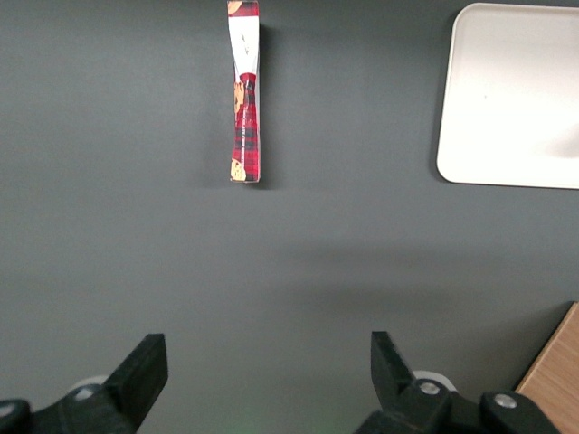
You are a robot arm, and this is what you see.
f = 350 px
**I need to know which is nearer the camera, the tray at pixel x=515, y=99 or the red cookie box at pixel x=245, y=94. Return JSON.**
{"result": "red cookie box"}

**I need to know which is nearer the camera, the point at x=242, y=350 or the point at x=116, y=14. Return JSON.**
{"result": "point at x=116, y=14"}

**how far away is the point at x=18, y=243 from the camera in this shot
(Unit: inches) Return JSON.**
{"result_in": 23.0}

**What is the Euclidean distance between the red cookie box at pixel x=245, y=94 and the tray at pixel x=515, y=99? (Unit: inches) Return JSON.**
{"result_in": 16.4}

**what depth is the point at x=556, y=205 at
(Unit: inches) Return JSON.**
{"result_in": 22.7}

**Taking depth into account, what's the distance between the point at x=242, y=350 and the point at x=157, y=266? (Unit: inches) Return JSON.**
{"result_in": 8.2}

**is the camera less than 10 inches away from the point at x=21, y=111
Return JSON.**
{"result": false}

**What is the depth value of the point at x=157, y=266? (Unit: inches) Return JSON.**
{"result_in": 23.3}

